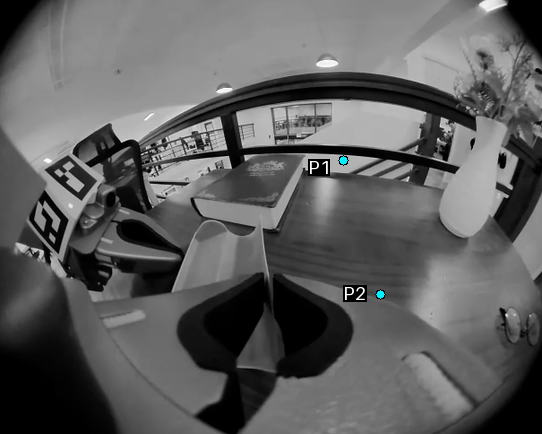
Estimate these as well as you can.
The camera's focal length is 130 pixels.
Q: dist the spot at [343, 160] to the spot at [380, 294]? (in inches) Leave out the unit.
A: 73.3
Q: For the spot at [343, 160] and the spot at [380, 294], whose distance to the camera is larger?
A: spot at [343, 160]
